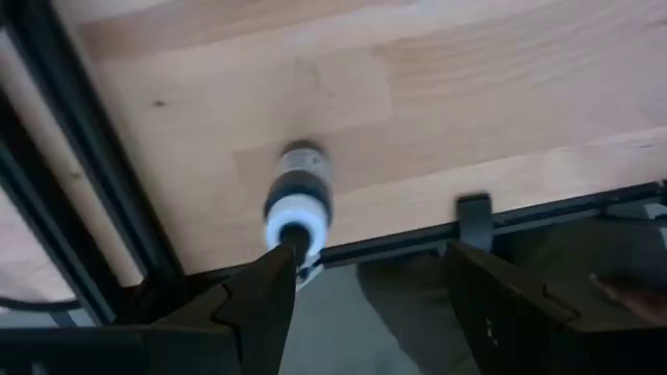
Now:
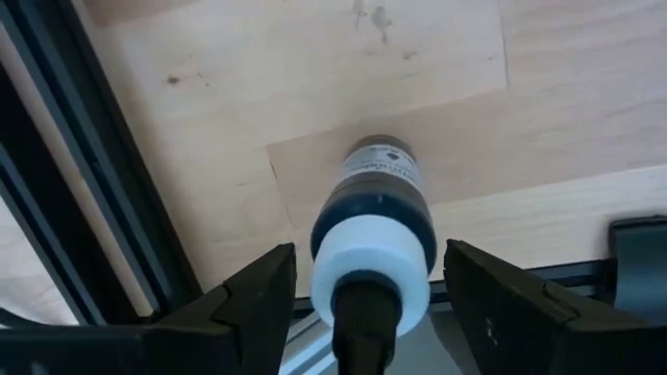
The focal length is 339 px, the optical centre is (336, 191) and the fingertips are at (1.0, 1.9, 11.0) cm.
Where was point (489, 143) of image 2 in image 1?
[381, 150]
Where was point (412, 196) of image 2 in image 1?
[328, 189]
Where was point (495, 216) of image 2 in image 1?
[385, 197]
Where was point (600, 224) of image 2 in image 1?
[451, 200]
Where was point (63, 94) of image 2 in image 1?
[72, 111]
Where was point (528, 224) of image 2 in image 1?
[408, 202]
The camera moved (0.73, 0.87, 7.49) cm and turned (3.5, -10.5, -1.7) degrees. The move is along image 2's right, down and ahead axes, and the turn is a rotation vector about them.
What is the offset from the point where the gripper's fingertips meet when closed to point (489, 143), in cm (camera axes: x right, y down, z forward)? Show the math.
Same point in image 1: (381, 150)
Lens distortion: small
Corrected for the turn = (381, 150) rotated by (-3.5, 10.5, 1.7) degrees = (447, 172)
Disparity in x = 447 − 489 = -42 px
Pixels from centre = 447 − 336 = 111 px
Depth = (focal length × move right − pixels from centre × move ahead) / disparity = (339 × 0.73 − 111 × 7.49) / (-42) = (247.47 − 831.39) / (-42) = -583.92 / (-42) = 13.9 cm
Right of the camera = (x − centre x) × depth / focal length = (489 − 336) × 13.9 / 339 = 6.3 cm
Down from the camera = (y − centre y) × depth / focal length = (143 − 191) × 13.9 / 339 = -2.0 cm
Offset = (right, down, depth) − fingertips = (6.3, -2.0, 13.9) − (1.0, 1.9, 11.0) = (5.3, -3.9, 2.9) cm
Between the fingers? no
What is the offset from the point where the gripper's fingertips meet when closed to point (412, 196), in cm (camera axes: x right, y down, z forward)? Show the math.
Same point in image 1: (328, 189)
Lens distortion: small, but there's too little parallax to triangulate reliably
Estimated depth ≈ 10.5 cm
Right of the camera = (x − centre x) × depth / focal length = (412 − 336) × 10.5 / 339 = 2.4 cm
Down from the camera = (y − centre y) × depth / focal length = (196 − 191) × 10.5 / 339 = 0.2 cm
Offset = (right, down, depth) − fingertips = (2.4, 0.2, 10.5) − (1.0, 1.9, 11.0) = (1.4, -1.7, -0.5) cm
Between the fingers? maybe
